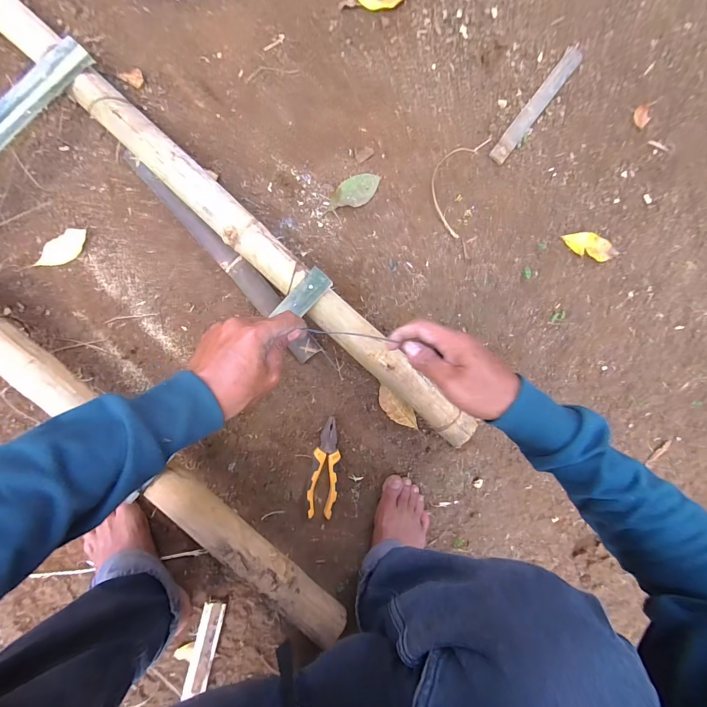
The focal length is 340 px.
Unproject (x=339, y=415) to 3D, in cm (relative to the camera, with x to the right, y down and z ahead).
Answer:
(-2.2, 10.0, 54.3)

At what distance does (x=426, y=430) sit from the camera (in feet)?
1.840

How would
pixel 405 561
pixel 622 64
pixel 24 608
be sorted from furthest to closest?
pixel 622 64
pixel 24 608
pixel 405 561

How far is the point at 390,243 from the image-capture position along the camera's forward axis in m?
0.552

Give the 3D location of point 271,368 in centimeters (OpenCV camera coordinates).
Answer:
(-7.7, 1.4, 31.8)

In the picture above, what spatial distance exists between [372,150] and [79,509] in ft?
1.884

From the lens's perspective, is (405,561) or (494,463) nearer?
(405,561)

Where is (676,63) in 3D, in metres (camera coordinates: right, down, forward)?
(0.583, -0.523, 0.608)

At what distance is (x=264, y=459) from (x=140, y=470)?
0.301m

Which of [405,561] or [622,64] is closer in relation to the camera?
[405,561]

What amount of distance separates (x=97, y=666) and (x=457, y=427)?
44.9cm

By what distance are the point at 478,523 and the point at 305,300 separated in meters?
0.471

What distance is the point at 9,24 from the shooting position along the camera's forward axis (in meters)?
0.464

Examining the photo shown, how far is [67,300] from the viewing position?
50.9 cm

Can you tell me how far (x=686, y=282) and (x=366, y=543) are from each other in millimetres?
715

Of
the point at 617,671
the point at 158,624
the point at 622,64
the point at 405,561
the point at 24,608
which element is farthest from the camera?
the point at 622,64

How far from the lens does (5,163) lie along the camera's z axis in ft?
1.640

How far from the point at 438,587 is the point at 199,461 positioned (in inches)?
16.17

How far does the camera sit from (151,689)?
518 millimetres

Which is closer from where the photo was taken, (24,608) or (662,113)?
(24,608)

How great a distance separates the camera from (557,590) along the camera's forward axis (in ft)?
0.702

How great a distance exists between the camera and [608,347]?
590mm

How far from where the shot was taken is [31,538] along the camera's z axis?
0.197 meters
